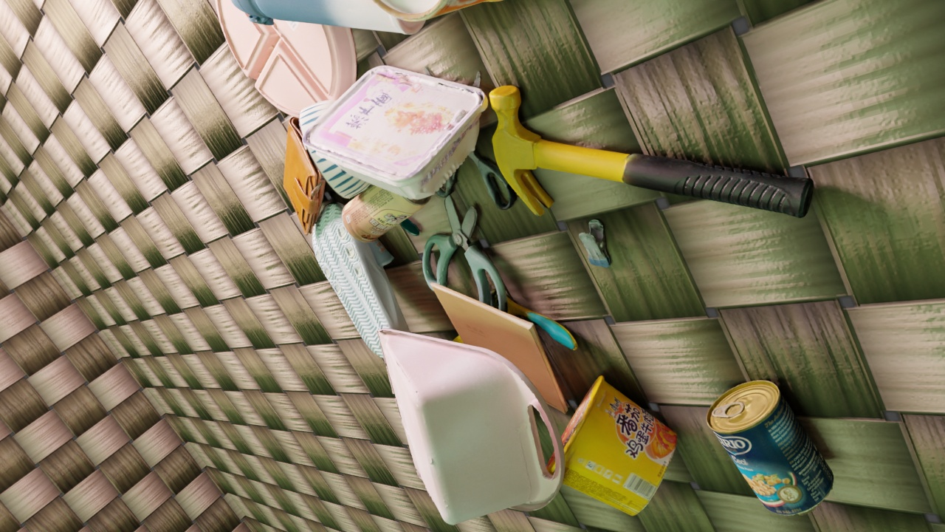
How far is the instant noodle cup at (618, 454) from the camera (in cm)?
78.9
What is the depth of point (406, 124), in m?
0.675
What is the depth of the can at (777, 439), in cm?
66.8
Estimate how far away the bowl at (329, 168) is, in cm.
80.1
